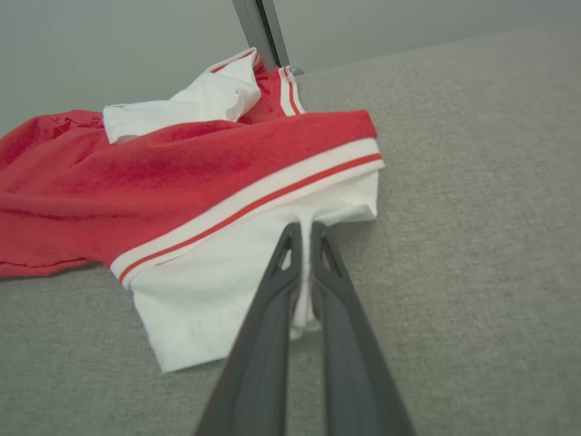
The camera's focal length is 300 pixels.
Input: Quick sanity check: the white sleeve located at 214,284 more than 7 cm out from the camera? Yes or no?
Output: Yes
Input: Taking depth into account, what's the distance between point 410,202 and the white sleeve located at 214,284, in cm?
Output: Around 10.8 cm
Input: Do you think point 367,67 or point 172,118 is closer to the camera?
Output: Point 172,118
